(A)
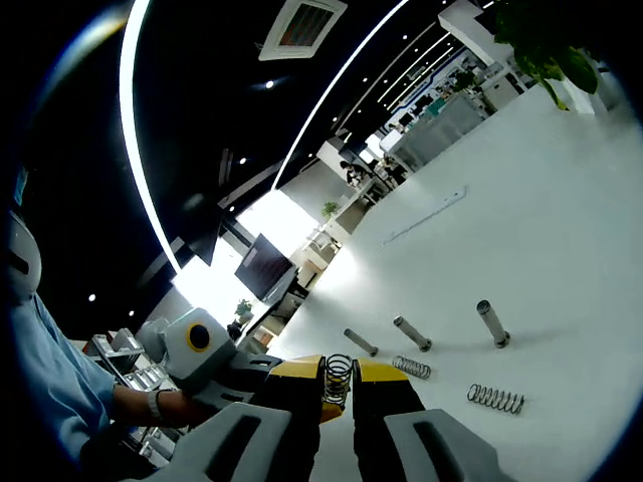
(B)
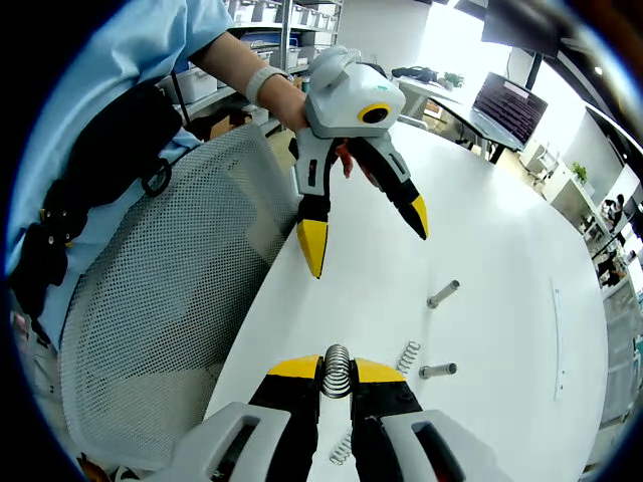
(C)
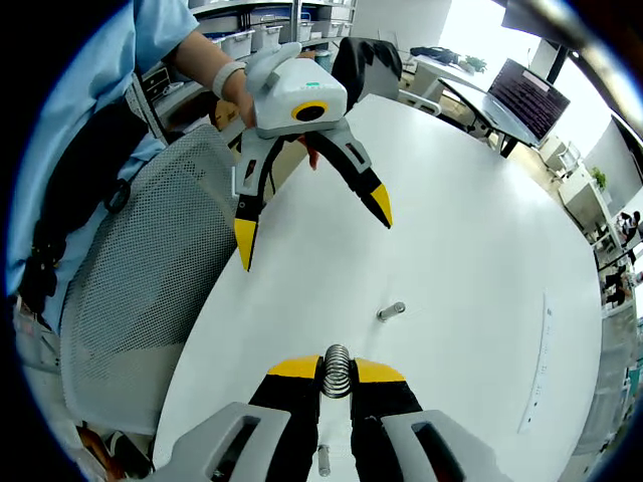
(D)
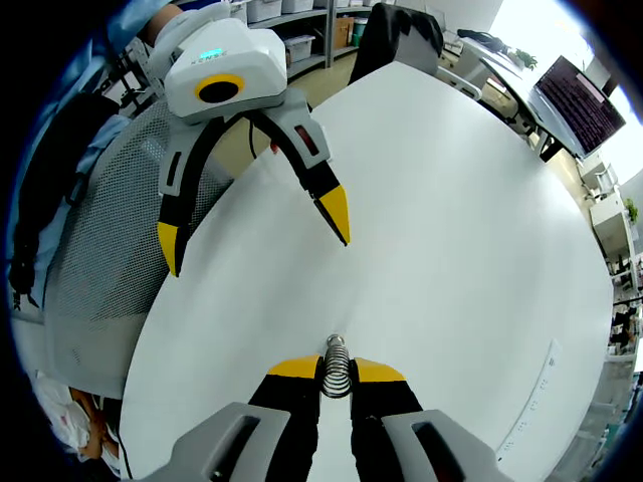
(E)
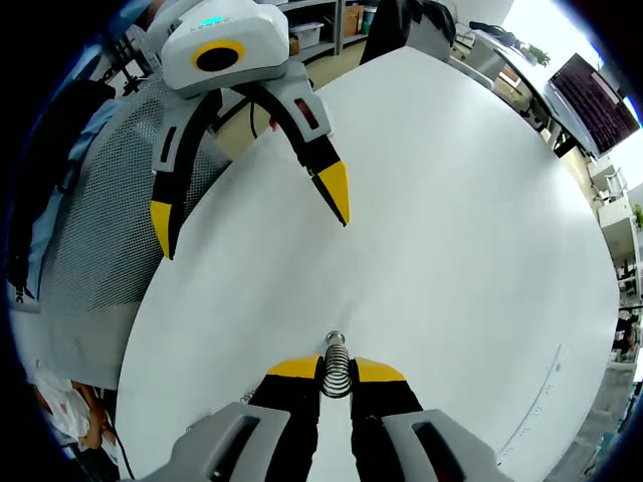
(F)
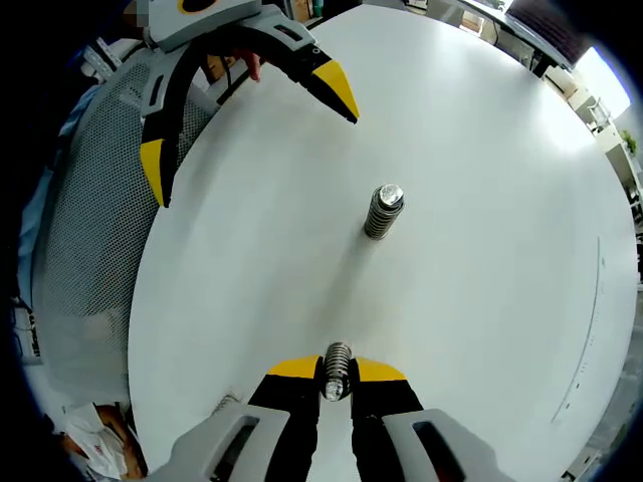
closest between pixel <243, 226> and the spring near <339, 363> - The spring near <339, 363>
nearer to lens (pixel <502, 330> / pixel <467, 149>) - Pixel <502, 330>
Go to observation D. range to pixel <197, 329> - 19.9 cm
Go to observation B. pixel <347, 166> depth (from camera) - 25.2 cm
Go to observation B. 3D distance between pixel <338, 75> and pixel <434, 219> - 29.4 cm
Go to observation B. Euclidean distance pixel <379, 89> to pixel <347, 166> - 13.5 cm
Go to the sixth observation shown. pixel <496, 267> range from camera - 13.8 cm
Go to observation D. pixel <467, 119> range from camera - 30.7 cm
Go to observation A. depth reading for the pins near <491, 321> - 12.9 cm
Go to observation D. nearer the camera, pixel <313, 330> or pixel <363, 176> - Pixel <313, 330>
